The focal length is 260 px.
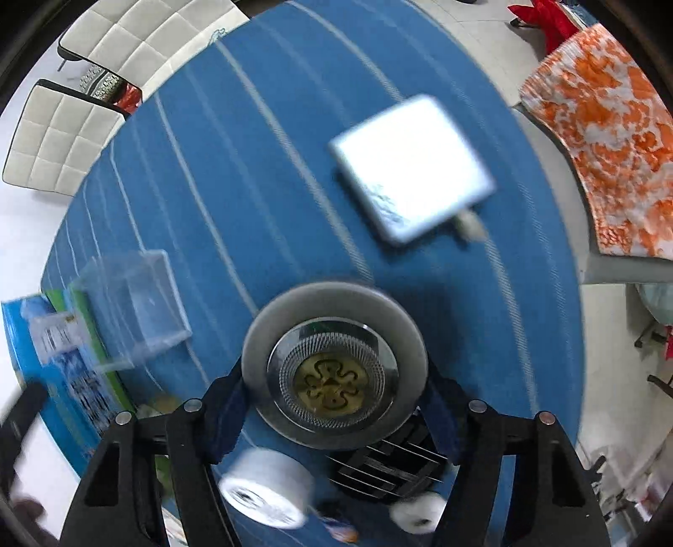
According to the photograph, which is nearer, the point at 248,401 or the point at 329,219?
the point at 248,401

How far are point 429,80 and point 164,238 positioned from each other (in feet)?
0.600

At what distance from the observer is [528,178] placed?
10.0 cm

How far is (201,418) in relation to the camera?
67mm

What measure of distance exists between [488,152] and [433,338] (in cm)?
9.9

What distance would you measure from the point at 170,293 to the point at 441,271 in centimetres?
15.5

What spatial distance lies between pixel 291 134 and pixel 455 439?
0.149 meters

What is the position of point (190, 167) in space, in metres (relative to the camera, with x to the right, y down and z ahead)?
(-0.088, -0.073, 0.130)

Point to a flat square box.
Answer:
[412, 168]

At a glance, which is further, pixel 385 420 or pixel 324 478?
pixel 324 478

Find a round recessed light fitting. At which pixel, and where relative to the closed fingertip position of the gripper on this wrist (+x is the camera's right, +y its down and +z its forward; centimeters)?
[335, 366], offset (-0.1, -0.9, -4.2)

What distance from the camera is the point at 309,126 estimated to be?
0.382 feet

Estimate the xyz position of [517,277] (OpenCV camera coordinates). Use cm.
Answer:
(9.2, -0.4, 10.8)

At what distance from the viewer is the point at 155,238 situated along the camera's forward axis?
13.9 cm

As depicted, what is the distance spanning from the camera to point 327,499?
0.143 meters

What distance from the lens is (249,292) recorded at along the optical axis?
131mm

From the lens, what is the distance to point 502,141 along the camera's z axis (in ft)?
0.329

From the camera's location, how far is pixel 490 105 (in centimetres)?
9.8

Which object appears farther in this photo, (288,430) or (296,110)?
(296,110)
